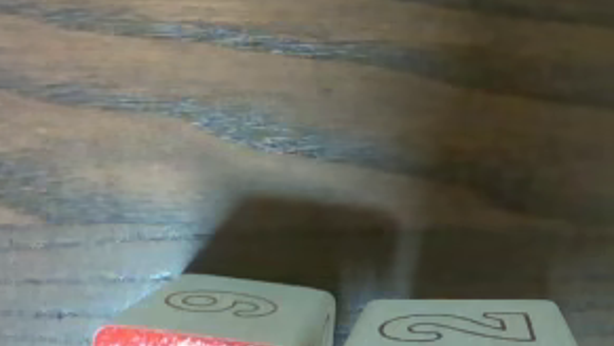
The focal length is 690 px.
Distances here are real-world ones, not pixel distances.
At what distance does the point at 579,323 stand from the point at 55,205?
9.8cm

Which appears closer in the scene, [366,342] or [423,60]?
[366,342]

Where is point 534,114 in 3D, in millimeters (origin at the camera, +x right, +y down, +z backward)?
(40, -10, -115)

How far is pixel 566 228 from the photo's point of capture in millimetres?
116

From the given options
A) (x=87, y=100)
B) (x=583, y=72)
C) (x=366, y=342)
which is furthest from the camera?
(x=87, y=100)

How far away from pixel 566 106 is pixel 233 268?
67 mm

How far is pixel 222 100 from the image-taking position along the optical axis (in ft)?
0.419

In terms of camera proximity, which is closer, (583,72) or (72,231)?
(583,72)

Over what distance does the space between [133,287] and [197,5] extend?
5.3 cm

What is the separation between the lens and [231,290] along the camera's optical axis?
0.403 ft

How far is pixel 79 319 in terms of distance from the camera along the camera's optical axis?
138mm

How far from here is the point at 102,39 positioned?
0.432 feet

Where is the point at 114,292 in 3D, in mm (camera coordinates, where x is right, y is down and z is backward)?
(-35, 22, -136)

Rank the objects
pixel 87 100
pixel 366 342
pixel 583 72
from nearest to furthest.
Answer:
pixel 366 342 < pixel 583 72 < pixel 87 100

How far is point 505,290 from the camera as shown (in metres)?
0.119

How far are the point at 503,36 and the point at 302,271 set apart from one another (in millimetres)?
55

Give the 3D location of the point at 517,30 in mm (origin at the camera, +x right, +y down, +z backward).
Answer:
(36, -25, -115)

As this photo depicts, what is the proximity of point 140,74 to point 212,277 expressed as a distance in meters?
0.038

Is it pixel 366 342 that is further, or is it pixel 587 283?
pixel 587 283

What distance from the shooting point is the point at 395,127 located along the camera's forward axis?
12.1 centimetres

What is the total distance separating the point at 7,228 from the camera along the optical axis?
0.458 feet

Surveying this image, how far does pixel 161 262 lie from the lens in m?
0.133

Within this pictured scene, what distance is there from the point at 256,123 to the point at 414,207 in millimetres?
32
